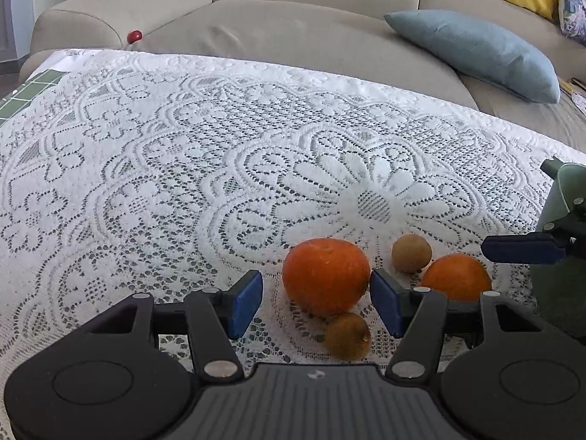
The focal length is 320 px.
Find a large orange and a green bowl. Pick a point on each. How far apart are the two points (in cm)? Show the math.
Large orange: pixel (327, 274), depth ≈ 15.4 cm
Green bowl: pixel (576, 298), depth ≈ 14.2 cm
Difference in the image plane ≈ 15.9 cm
Depth difference = 15.4 - 14.2 = 1.2 cm
Total distance = √(difference in the image plane² + depth difference²) = √(15.9² + 1.2²) = 15.9 cm
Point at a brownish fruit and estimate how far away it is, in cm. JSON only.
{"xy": [348, 334], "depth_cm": 14.9}
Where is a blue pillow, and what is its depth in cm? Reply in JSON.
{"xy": [483, 50], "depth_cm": 58.0}
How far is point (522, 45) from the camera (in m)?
0.578
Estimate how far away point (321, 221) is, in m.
0.230
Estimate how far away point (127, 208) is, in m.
0.203
